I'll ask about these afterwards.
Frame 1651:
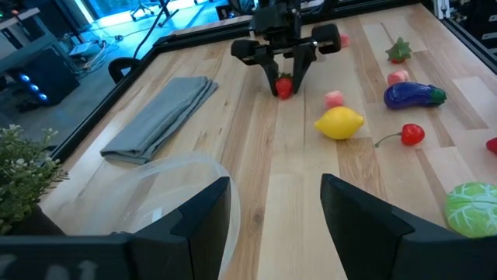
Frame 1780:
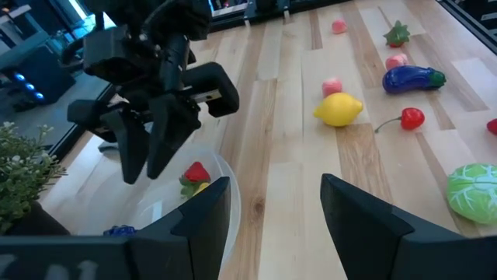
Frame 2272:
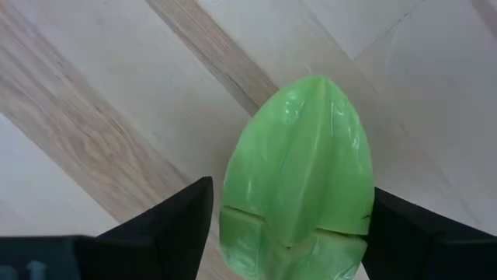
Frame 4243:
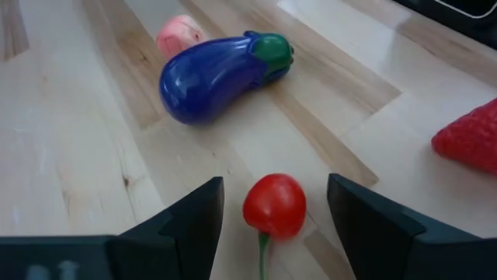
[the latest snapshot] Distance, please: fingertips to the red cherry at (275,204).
Distance from the fingertips to the red cherry at (275,204): 14 mm.
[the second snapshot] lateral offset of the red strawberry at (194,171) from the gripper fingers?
The lateral move that lines the hand up with the red strawberry at (194,171) is 80 mm left.
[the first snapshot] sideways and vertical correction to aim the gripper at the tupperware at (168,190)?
Getting the TCP in line with the tupperware at (168,190) takes 129 mm left and 132 mm down.
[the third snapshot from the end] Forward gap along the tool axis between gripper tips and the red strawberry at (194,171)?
Measured along the approach axis, the fingertips are short of the red strawberry at (194,171) by 179 mm.
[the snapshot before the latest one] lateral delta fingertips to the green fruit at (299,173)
Compared with the fingertips, the green fruit at (299,173) sits off to the side by 5 mm right.
